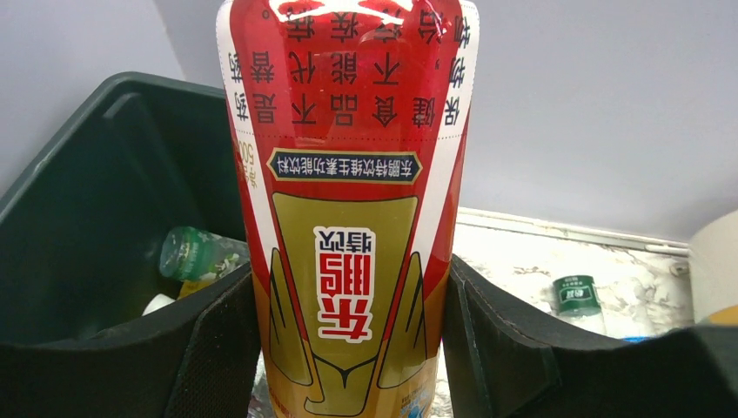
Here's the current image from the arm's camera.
1. Give the pixel coordinates of the red-and-gold-labelled plastic bottle. If it isn't there, say "n/a".
(348, 131)
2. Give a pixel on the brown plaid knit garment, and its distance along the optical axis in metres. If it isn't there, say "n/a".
n/a
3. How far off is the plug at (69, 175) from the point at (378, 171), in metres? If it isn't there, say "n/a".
n/a
